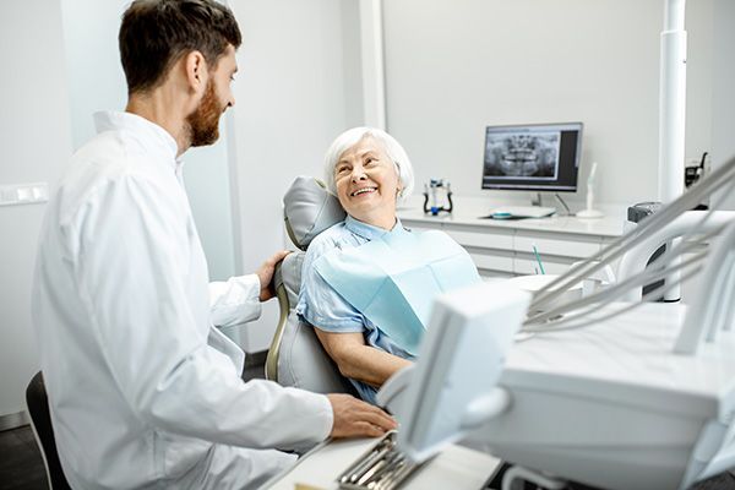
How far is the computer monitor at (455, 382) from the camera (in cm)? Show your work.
Edge pixels: (483, 283), (420, 460)
Physical size ≈ 17.8 cm
Apparent size = sqrt((483 - 420)^2 + (460 - 283)^2) = 188 px
Focal length ≈ 680 px
Distance from the camera = focal length * physical size / apparent size = 680 * 17.8 / 188 = 64.4 cm
